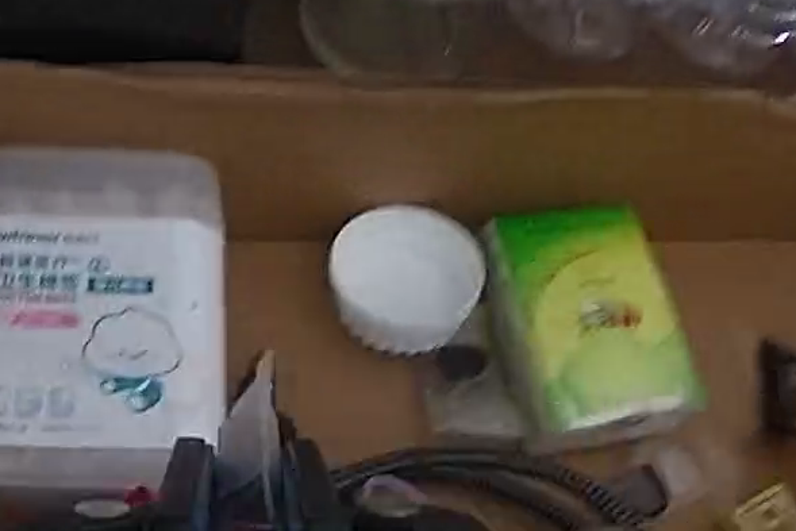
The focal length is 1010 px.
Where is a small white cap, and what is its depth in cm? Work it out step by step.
Pixel: (407, 272)
Endpoints: (330, 280), (484, 280)
Size in pixels = 484 − 330 = 154 px
Actual size ≈ 4.3 cm
Distance from the camera = focal length × actual size ÷ size in pixels = 1010 × 4.3 ÷ 154 = 28.2 cm
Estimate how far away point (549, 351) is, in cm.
25.8
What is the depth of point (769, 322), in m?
0.295
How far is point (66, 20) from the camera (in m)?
0.226
